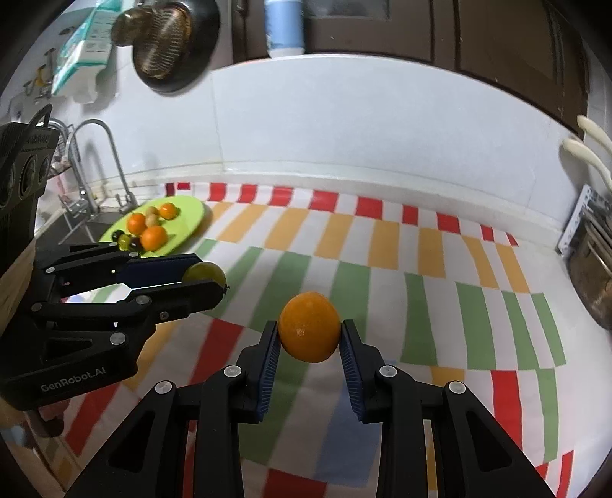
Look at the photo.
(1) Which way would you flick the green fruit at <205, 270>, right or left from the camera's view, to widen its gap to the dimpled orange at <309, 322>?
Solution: Left.
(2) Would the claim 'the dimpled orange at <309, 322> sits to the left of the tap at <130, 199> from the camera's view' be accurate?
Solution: No.
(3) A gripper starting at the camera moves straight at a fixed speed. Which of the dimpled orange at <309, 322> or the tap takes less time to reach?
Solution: The dimpled orange.
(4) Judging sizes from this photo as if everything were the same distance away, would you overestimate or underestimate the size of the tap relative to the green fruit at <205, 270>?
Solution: Underestimate.
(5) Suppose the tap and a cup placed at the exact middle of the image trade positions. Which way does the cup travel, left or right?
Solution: Left.
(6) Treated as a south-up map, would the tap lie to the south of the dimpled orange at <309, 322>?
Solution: Yes.
